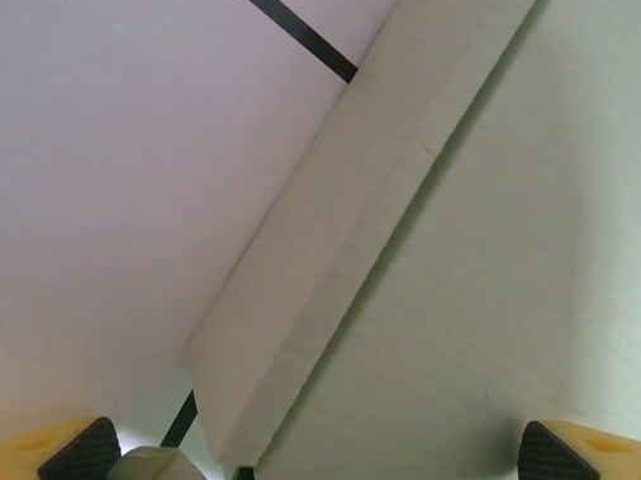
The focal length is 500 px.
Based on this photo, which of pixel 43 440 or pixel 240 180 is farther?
pixel 240 180

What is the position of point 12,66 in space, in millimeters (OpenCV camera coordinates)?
(-51, -28, 82)

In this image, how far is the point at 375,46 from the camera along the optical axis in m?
0.107

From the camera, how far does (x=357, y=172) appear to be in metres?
0.082

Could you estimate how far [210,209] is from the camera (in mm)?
100

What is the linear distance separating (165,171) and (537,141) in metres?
0.068

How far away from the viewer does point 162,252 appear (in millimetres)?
97

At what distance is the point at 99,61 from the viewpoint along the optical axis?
3.43 inches

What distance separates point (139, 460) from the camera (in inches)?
3.54

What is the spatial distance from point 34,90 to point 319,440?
0.074 metres

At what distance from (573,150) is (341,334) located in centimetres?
5.6

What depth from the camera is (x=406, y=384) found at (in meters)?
0.083

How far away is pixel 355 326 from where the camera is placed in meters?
0.076

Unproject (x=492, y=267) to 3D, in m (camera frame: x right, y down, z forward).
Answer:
(0.030, 0.005, 0.088)

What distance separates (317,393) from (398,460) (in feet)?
0.074

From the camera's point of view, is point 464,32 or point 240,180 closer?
point 464,32

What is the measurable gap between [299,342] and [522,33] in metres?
0.061

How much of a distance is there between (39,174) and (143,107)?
0.022m

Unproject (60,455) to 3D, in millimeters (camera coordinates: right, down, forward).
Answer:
(-39, 33, 73)

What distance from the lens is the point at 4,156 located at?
0.083m
